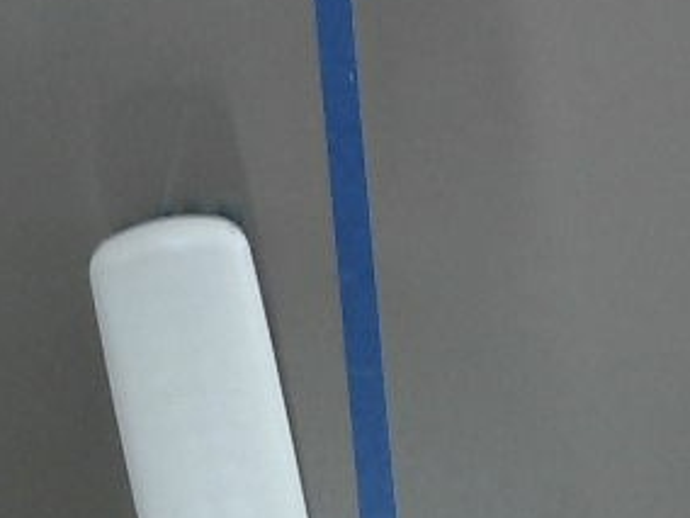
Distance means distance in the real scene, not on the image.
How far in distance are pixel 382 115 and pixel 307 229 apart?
1.47 inches

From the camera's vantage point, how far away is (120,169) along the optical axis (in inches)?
11.97

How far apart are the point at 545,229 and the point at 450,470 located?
2.82 inches

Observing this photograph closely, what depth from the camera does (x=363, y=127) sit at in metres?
0.311

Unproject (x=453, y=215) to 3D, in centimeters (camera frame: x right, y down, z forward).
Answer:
(2.9, -1.2, 31.5)

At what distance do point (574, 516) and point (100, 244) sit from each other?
0.152m

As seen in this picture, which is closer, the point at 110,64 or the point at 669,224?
the point at 110,64

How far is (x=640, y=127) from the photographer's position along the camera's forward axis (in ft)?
1.046

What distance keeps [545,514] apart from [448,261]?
0.076 meters

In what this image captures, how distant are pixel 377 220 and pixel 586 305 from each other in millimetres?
62

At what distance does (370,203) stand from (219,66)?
0.183 feet

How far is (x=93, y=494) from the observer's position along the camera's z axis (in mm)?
311

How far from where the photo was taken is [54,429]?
0.308 meters

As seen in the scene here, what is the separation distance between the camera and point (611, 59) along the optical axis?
0.316 m

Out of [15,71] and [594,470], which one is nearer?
[15,71]

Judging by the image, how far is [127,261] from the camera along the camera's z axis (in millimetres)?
280

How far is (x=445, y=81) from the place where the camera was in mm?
312

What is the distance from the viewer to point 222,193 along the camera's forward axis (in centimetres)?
30.8

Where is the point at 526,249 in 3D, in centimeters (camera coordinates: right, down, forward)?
(4.9, -0.3, 31.8)

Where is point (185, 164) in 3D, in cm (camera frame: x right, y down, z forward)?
(-4.4, -2.6, 30.6)
